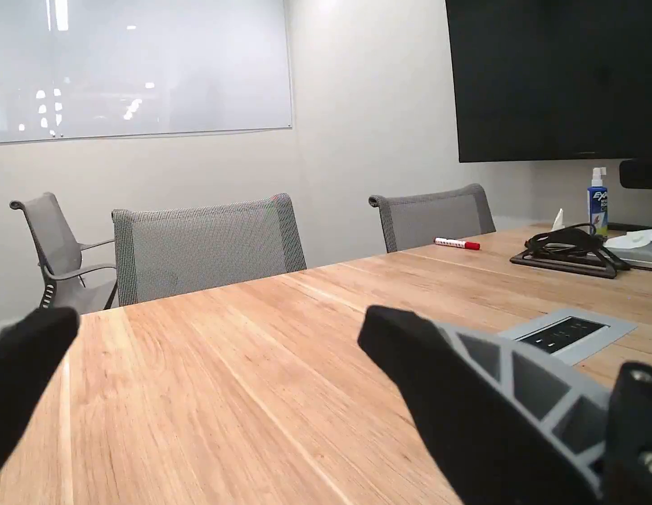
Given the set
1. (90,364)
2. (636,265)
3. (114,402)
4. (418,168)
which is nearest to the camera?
(114,402)

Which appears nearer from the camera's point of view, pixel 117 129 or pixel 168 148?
pixel 117 129

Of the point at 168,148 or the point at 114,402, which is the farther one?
the point at 168,148

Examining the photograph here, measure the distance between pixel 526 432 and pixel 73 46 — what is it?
2.756 m

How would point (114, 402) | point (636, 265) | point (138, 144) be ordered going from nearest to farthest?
point (114, 402), point (636, 265), point (138, 144)

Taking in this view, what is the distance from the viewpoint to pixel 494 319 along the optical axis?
701 mm

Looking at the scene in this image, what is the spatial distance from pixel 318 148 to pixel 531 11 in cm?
156.7

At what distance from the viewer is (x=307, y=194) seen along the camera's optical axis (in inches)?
113.83

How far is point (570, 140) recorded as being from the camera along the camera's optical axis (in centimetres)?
130.7

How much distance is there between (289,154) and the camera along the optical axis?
2.909 m

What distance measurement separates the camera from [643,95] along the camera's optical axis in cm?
109.4

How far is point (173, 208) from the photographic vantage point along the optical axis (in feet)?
8.399

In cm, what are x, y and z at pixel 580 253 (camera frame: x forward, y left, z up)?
(100.5, -55.6, -0.7)

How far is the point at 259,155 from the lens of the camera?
2.801m

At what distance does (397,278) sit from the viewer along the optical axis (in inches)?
37.24

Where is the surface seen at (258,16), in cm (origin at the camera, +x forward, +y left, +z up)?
(265.3, 39.1, 152.7)

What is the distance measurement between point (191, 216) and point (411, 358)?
961mm

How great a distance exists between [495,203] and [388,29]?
950 millimetres

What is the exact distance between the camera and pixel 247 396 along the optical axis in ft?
1.603

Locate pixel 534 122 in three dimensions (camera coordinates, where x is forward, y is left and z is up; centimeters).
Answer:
(139.0, -65.4, 39.0)

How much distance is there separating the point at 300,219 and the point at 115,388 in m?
2.472

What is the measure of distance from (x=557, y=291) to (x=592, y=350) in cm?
25.7

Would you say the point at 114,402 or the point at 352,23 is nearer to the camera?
the point at 114,402
